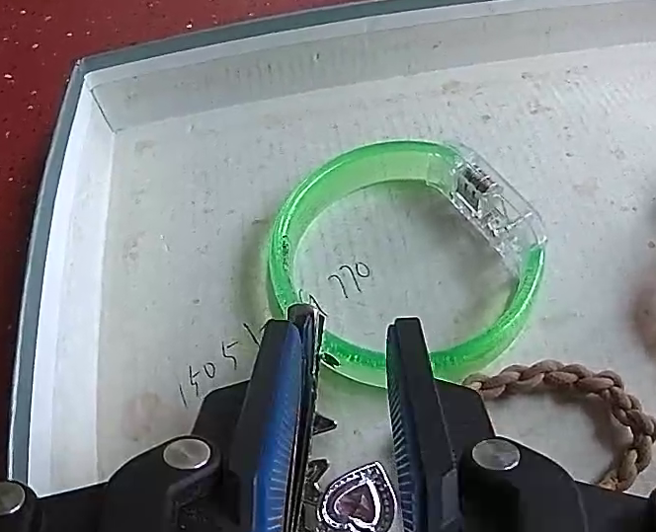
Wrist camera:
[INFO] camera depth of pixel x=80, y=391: 16 centimeters
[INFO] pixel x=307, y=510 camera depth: 13 centimeters
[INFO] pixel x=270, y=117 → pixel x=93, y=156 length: 6 centimeters
